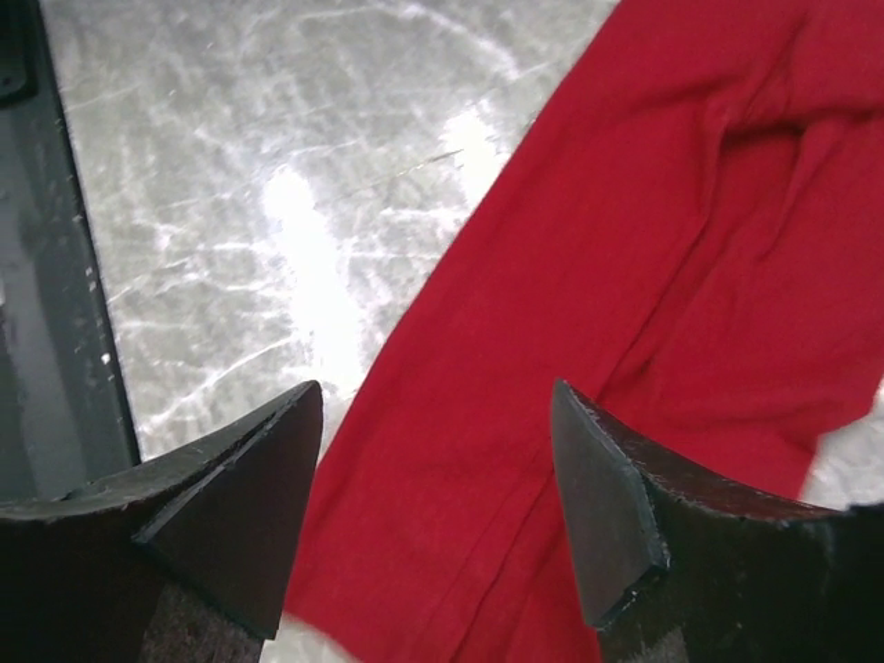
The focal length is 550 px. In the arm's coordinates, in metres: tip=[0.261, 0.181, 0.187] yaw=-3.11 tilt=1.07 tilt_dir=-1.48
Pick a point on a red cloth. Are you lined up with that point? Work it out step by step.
Red cloth: pixel (670, 254)
Where the gripper would land if it went straight down: (477, 416)
Gap right in the picture ≈ 0.116 m
Gap up in the picture ≈ 0.095 m
Picture right, in the arm's axes = (cos(yaw), sin(yaw)) = (cos(-3.11), sin(-3.11)) = (-1.000, -0.032)
Picture up, in the arm's axes = (-sin(yaw), cos(yaw)) = (0.032, -1.000)
Move = gap right × picture right + gap up × picture up = 0.116 × (-1.000, -0.032) + 0.095 × (0.032, -1.000) = (-0.113, -0.099) m
New position = tip + move = (0.261, 0.181) + (-0.113, -0.099) = (0.148, 0.082) m
Distance to move = √((-0.113)² + (-0.099)²) = 0.150 m
Lined up (within 0.02 m)? 0.150 ≥ 0.02, so no
